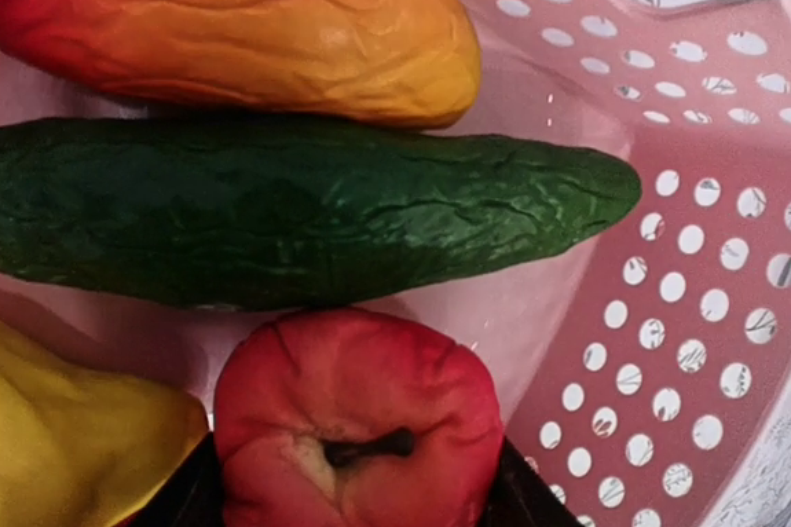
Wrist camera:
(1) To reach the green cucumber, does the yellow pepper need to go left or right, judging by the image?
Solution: right
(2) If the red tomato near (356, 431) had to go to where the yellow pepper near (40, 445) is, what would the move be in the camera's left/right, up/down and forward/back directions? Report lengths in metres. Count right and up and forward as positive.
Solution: (-0.060, -0.006, -0.008)
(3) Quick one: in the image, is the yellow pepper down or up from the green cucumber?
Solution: down
